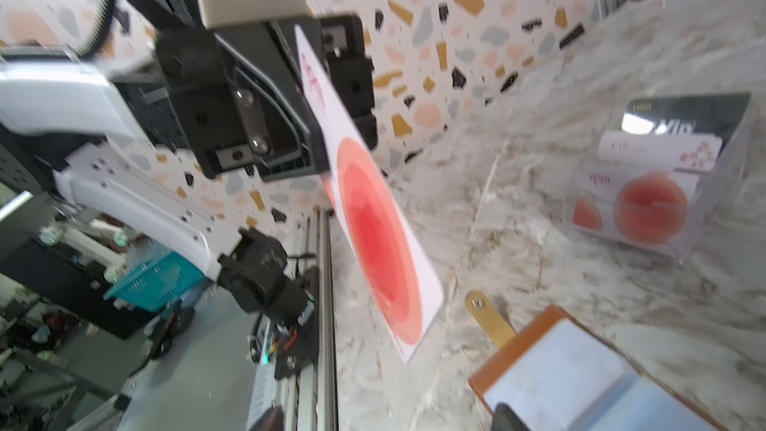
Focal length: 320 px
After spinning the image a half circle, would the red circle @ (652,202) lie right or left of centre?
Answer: Left
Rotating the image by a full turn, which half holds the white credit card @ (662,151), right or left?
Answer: Right
